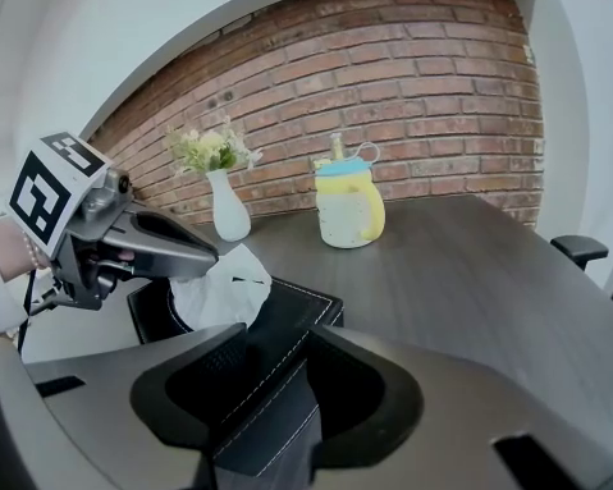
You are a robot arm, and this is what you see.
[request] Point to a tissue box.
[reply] (x=298, y=300)
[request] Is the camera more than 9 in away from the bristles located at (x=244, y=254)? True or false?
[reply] No bristles visible.
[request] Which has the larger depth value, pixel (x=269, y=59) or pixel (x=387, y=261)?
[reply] pixel (x=269, y=59)
